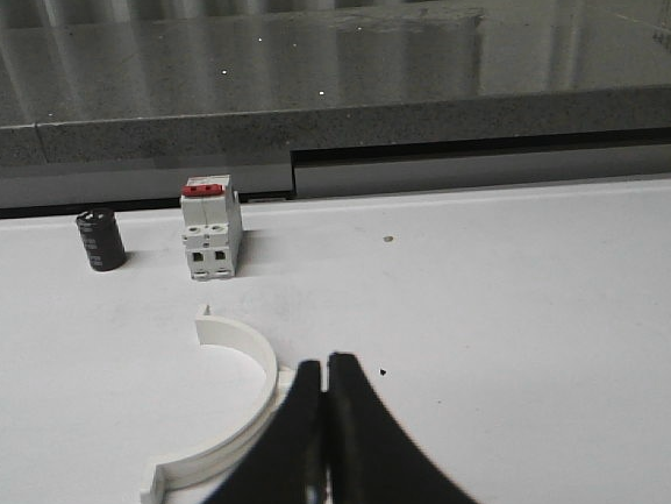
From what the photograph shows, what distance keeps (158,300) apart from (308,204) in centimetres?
19.1

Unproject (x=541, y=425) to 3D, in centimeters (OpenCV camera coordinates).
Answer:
(11.4, 9.6, 32.4)

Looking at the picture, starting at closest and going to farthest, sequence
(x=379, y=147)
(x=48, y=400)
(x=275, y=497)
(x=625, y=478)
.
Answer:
(x=275, y=497) < (x=625, y=478) < (x=48, y=400) < (x=379, y=147)

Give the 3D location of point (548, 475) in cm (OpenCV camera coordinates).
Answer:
(10.8, 11.3, 29.7)

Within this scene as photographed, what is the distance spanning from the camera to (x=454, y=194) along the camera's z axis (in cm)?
57.7

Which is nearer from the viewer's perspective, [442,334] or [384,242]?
[442,334]

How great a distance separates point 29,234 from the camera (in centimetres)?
55.2

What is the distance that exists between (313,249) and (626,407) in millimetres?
266

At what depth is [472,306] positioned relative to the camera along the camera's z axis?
1.377 feet

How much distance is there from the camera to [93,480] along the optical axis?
0.31m

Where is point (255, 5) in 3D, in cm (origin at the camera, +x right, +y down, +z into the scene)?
(-14.7, -45.0, 104.3)

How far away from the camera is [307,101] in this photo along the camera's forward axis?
0.54m

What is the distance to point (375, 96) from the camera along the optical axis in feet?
1.77

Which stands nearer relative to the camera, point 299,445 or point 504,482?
point 299,445

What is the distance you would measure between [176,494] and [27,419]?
11.7 cm

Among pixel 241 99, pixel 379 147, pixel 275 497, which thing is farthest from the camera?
pixel 379 147

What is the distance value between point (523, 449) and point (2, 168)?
0.51 m

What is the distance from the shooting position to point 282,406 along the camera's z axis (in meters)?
0.09

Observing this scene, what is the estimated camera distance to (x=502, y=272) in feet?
1.50

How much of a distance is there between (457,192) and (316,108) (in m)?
0.17

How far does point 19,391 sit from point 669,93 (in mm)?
575

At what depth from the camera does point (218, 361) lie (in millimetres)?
384

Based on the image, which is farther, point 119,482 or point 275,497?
point 119,482
